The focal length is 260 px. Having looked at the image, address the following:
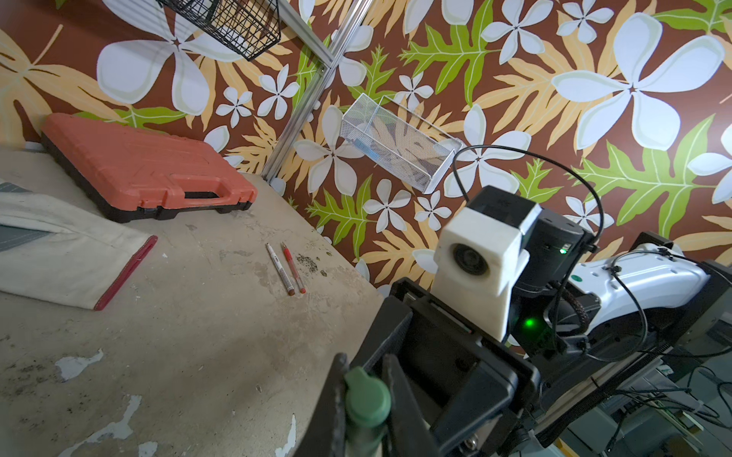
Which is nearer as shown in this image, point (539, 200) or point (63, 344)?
point (63, 344)

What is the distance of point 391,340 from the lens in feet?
0.52

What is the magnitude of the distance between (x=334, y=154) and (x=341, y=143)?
39mm

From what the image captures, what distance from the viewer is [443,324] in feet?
0.53

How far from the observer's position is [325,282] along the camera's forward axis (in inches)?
22.66

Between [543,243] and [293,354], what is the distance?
34.6 centimetres

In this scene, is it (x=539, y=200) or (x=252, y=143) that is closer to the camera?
(x=539, y=200)

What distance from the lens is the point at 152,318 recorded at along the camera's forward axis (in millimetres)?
296

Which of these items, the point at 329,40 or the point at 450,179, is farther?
the point at 329,40

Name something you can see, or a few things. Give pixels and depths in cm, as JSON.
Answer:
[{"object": "white marker", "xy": [279, 269], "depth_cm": 49.9}]

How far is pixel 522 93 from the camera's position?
60.3 cm

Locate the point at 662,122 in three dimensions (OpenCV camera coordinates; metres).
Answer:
(0.609, -0.199, 0.523)

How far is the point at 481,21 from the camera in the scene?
0.62m

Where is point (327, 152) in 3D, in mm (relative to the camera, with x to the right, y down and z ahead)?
(-116, -214, 802)

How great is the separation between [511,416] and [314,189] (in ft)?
2.49

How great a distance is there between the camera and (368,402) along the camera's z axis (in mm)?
67

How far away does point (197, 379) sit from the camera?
0.916ft

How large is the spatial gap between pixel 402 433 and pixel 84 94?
607 mm
